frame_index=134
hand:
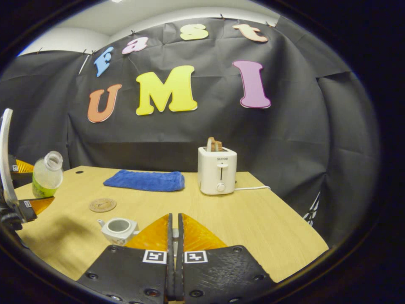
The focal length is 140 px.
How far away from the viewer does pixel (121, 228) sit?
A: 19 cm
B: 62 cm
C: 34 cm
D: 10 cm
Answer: A
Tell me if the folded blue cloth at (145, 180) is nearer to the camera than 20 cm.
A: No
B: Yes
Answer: A
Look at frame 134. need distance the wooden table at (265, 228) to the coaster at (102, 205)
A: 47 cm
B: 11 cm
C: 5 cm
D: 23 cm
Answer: A
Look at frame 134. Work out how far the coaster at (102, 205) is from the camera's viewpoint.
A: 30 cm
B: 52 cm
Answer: A
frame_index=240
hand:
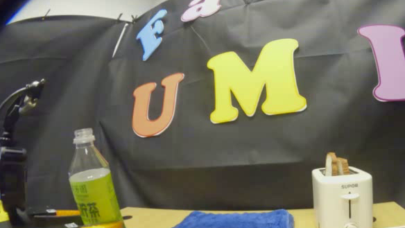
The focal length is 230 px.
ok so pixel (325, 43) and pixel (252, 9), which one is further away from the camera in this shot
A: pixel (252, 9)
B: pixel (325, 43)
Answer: A
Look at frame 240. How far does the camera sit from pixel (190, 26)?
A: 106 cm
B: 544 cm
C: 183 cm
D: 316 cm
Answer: A
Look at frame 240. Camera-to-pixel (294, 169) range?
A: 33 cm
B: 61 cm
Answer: B
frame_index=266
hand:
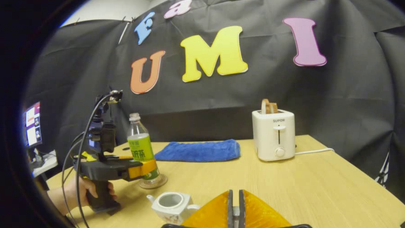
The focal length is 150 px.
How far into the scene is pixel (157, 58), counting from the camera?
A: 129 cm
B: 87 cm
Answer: B
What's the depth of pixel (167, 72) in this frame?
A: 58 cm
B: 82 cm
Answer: B
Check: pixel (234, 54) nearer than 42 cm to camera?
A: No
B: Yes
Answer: A
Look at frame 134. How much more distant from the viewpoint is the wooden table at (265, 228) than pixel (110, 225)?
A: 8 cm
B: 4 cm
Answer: A
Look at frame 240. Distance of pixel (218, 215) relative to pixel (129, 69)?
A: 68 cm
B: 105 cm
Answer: B
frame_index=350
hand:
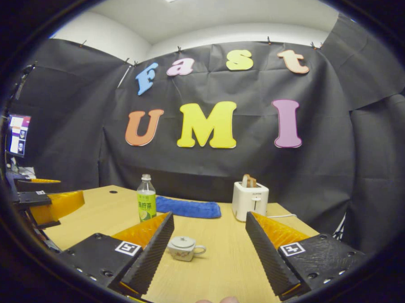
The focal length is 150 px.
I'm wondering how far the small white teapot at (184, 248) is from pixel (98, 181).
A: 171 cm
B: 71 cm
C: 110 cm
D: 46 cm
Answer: C
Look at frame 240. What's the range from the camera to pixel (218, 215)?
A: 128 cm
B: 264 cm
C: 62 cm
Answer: C
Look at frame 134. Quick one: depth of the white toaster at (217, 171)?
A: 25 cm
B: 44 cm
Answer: B
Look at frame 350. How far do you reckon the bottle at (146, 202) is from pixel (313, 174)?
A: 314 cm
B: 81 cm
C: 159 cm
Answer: B
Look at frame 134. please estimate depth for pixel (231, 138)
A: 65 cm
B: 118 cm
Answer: A
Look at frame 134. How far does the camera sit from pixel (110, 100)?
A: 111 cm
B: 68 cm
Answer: B
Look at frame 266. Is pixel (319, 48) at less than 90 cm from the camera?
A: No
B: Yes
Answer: B
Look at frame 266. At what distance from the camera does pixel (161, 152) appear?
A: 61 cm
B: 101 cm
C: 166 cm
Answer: A
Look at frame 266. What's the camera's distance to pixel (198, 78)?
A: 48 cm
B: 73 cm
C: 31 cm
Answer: B
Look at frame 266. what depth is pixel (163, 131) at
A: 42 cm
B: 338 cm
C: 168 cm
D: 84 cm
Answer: D
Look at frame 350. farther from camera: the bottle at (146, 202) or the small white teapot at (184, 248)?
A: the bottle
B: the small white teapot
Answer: A
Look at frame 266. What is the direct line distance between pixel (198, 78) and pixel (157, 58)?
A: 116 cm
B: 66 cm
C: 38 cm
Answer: C
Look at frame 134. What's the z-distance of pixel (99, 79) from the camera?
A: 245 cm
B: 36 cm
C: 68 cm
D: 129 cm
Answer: C
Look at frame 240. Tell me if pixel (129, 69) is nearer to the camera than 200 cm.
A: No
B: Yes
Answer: B
